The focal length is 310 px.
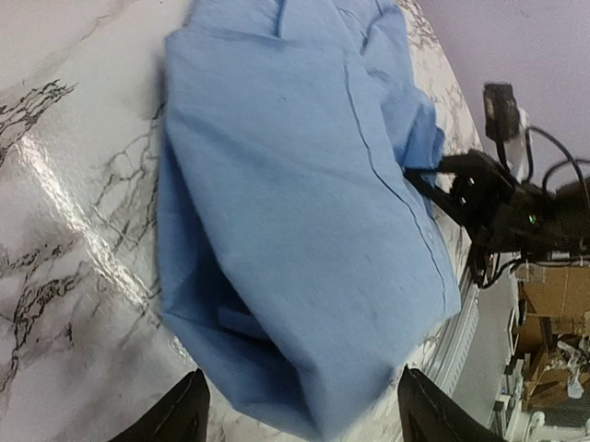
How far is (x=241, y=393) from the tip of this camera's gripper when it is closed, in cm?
4.2

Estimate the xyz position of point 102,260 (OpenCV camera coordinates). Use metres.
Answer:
(-0.089, 0.015, 0.121)

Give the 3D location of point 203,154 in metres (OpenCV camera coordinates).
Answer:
(-0.045, -0.033, 0.135)

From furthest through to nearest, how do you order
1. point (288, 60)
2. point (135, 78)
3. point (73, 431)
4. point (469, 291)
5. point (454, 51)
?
point (454, 51) > point (469, 291) > point (288, 60) > point (135, 78) > point (73, 431)

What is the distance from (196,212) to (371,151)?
111 mm

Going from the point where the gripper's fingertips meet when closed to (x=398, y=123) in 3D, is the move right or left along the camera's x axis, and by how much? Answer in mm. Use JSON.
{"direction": "right", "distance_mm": 83}

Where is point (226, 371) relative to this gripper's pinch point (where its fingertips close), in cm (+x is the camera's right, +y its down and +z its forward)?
(-3.4, 1.1, 3.2)

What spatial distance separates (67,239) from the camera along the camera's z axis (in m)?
0.110

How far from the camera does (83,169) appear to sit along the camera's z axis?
4.58 inches

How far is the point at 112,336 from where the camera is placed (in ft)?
0.391

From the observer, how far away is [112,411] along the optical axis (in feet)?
0.369

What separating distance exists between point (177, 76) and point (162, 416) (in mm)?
145

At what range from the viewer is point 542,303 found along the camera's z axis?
201.4 cm

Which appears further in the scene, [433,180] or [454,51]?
[454,51]

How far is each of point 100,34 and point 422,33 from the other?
0.462m

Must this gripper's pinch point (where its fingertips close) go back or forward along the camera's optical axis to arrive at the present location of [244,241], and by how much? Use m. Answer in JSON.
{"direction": "forward", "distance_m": 0.036}

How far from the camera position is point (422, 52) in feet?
1.267

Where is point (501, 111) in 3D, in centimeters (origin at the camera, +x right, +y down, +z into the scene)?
(17.9, -10.3, 22.4)

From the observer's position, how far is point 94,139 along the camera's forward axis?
120 mm

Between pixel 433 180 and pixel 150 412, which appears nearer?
pixel 150 412

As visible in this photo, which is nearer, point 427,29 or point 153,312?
point 153,312

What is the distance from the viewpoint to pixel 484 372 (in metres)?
0.499

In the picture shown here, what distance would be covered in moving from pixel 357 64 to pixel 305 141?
0.091m

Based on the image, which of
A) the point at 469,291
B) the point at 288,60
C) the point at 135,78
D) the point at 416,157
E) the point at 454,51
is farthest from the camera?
the point at 454,51

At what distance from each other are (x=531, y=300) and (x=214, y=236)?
2.802m

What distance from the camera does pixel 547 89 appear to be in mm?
421

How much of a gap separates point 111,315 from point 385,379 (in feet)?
0.422
